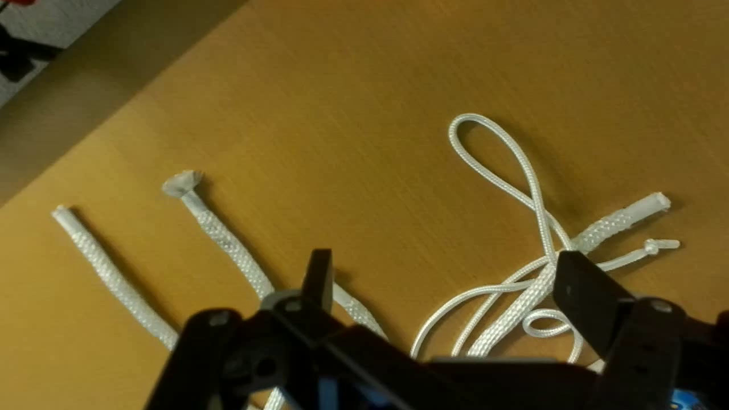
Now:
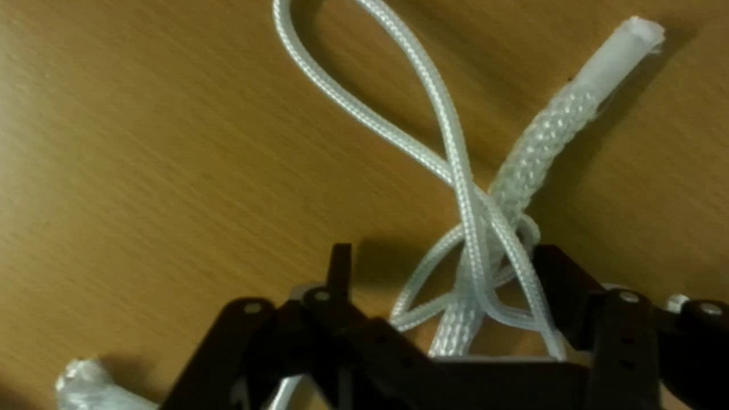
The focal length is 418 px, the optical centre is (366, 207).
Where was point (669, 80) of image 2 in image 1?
[667, 223]
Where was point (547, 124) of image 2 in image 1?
[606, 222]
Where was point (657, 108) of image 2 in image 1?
[658, 233]
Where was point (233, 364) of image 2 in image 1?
on the gripper
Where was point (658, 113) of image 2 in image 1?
[657, 236]
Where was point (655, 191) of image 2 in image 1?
[646, 271]
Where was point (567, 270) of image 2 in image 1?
on the gripper
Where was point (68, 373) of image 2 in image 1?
hidden
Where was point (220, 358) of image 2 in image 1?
on the gripper
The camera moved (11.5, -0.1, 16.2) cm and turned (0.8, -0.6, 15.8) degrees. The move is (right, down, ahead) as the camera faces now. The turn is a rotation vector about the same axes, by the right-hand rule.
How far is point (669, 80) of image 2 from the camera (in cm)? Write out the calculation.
In image 1: (667, 223)
Lens distortion: small
With the camera's turn undone = (667, 223) rotated by (-0.8, 0.6, -15.8) degrees = (667, 145)
Parallax in y = 145 - 80 = 65 px
Pixels from centre = 145 - 207 = -62 px
Depth = (focal length * move down - pixels from centre * move ahead) / parallax = (418 * (-0.1) - (-62) * 16.2) / 65 = (-41.8 - (-1004.4)) / 65 = 962.6 / 65 = 14.8 cm
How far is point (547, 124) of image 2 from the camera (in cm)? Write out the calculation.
In image 1: (606, 222)
Lens distortion: small
With the camera's turn undone = (606, 222) rotated by (-0.8, 0.6, -15.8) degrees = (607, 161)
Parallax in x = 607 - 547 = 60 px
Pixels from centre = 607 - 366 = 241 px
Depth = (focal length * move right - pixels from centre * move ahead) / parallax = (418 * 11.5 - 241 * 16.2) / 60 = (4807 - 3904.2) / 60 = 902.8 / 60 = 15.0 cm
